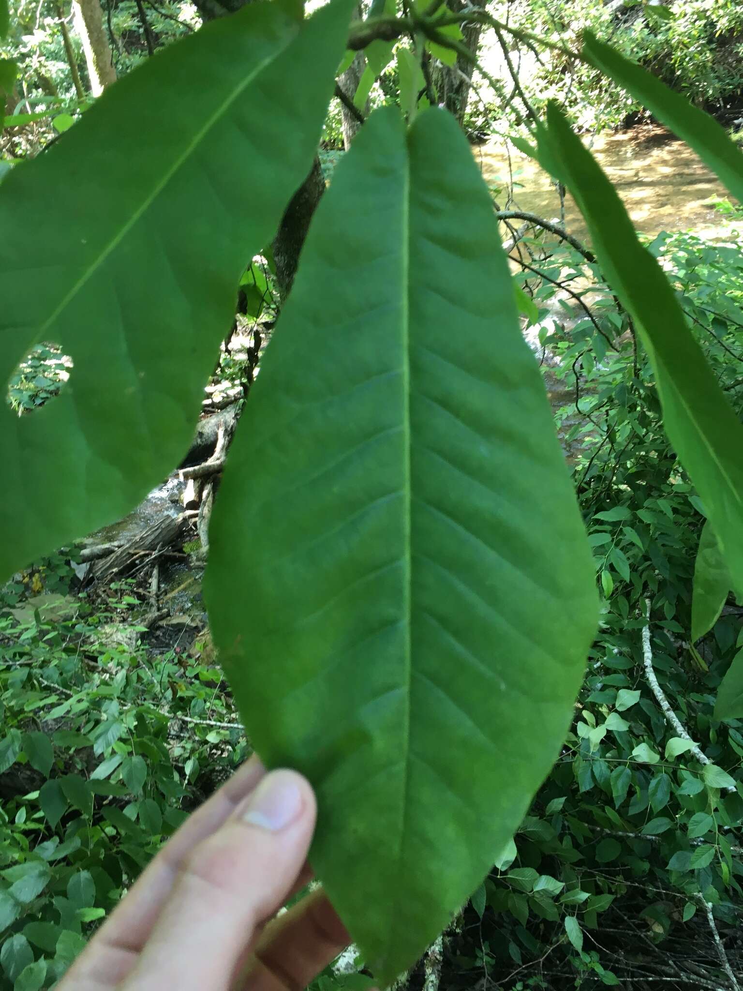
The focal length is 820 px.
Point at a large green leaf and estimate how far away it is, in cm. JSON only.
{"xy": [402, 542], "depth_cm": 22.1}
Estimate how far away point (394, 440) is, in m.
0.22
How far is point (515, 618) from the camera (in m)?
0.22
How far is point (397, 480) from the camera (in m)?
0.22
